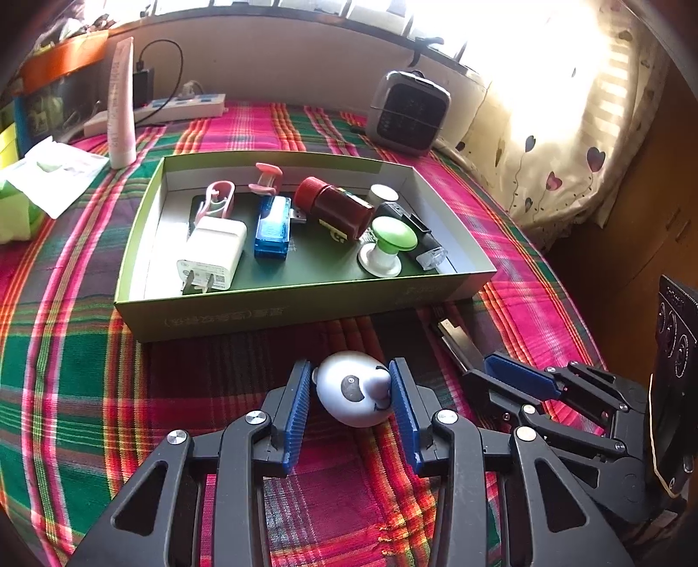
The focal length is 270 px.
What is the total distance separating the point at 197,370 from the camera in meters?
0.114

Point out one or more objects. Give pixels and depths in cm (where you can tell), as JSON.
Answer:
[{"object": "green knob", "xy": [386, 244], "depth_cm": 16.9}, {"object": "curtain", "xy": [567, 144]}, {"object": "red bottle", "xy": [334, 207], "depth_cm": 18.2}, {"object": "green box", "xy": [279, 312], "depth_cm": 13.0}, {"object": "white tube", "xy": [120, 109]}, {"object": "round white panda-face toy", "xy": [354, 388], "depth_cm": 11.2}]

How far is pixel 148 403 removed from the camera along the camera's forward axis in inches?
3.73

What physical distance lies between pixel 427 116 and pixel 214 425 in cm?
45.0

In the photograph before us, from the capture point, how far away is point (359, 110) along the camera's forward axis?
0.485 m

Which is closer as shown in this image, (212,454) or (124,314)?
(212,454)

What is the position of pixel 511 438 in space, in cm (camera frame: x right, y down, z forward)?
(5.1, 4.5, 6.4)

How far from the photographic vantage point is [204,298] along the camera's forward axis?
100 mm

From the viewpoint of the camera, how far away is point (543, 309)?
0.244 metres

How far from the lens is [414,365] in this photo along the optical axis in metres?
0.155

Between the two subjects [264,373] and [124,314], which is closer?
[124,314]

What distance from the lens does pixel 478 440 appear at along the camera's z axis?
2.51 inches

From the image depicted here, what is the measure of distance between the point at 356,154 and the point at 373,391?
0.317 meters

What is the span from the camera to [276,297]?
11.8 centimetres

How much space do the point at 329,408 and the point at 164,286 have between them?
0.381ft

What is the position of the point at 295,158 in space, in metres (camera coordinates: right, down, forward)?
(-0.045, -0.119, 0.206)

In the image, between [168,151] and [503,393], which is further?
[168,151]

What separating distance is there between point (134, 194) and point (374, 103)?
1.144 feet
